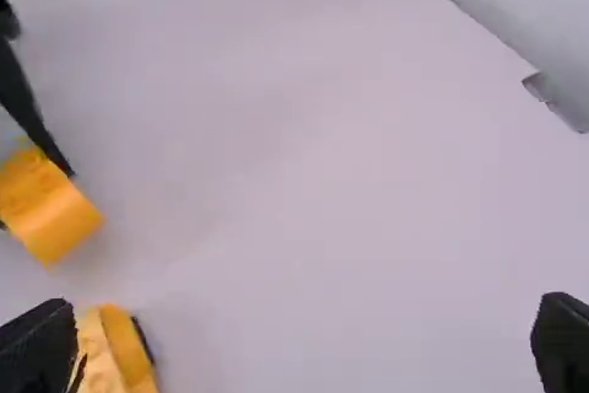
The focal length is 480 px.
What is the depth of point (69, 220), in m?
0.217
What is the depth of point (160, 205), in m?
0.289
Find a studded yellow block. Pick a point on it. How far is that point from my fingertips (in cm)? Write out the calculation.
Where the fingertips would meet: pixel (308, 323), depth ≈ 9.5 cm
Studded yellow block: pixel (31, 195), depth ≈ 21.7 cm
Ahead = object depth − fingertip depth = 21.7 − 9.5 = 12.2 cm
Right of the fingertips ≈ -12.5 cm
Down from the fingertips ≈ -1.3 cm
Distance = √(ahead² + right² + down²) = √(12.2² + (-12.5)² + (-1.3)²) = 17.5 cm
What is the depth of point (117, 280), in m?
0.258
